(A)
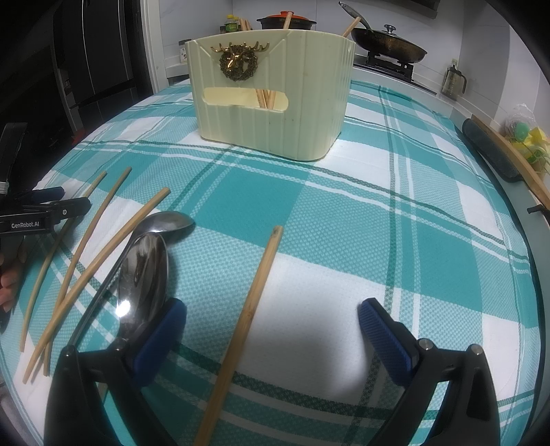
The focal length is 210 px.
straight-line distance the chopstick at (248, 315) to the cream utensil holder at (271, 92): 176 mm
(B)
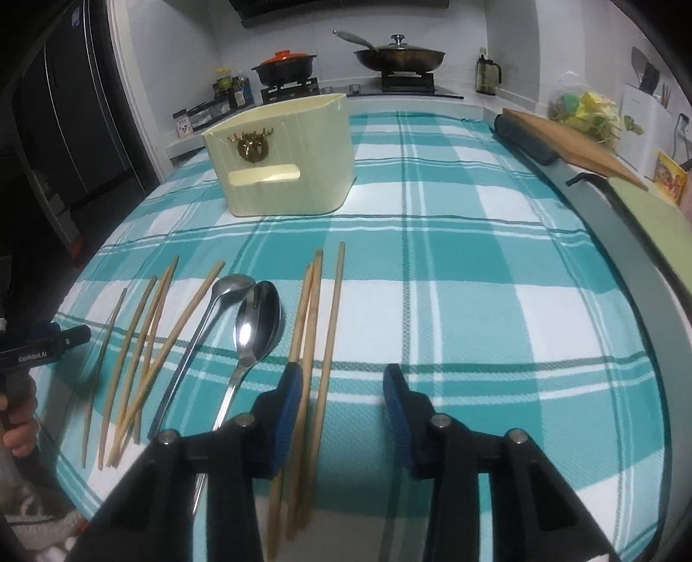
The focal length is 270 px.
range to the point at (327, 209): 291 mm
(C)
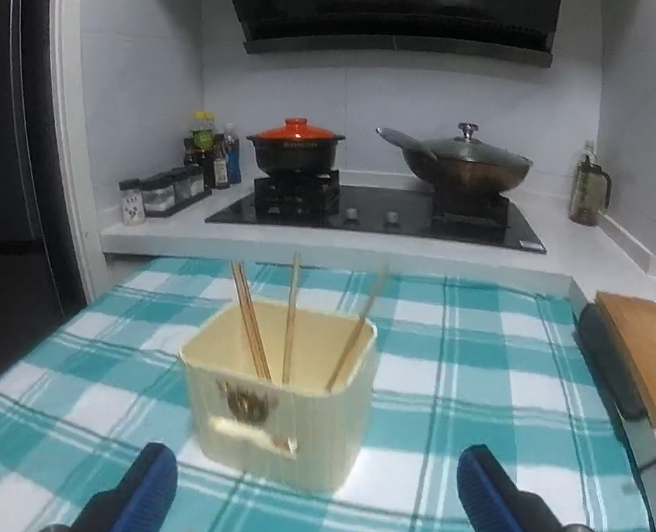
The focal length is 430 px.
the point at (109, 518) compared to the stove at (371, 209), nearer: The point at (109, 518)
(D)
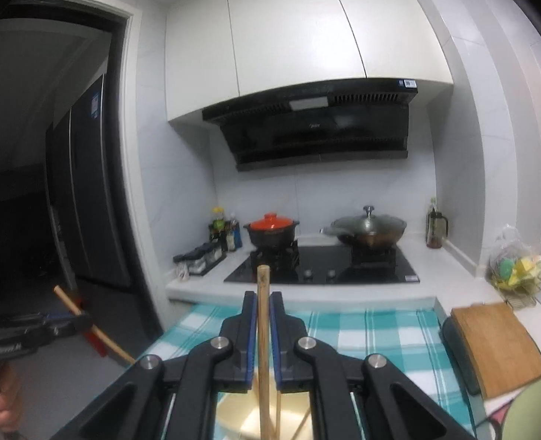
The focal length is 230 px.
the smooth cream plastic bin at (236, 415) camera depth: 284 mm
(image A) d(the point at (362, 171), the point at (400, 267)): 105 mm
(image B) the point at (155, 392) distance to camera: 171 mm
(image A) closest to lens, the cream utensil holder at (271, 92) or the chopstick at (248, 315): The chopstick
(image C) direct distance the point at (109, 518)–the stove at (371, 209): 1002 mm
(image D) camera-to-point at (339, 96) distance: 769 mm
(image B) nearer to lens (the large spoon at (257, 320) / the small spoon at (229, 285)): The large spoon
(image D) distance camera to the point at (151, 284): 803 mm
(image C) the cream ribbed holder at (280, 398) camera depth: 322 mm
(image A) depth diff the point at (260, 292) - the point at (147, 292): 21 mm
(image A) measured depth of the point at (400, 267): 124 mm
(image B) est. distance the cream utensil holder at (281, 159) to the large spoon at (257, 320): 172 mm
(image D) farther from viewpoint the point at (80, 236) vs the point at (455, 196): The point at (80, 236)
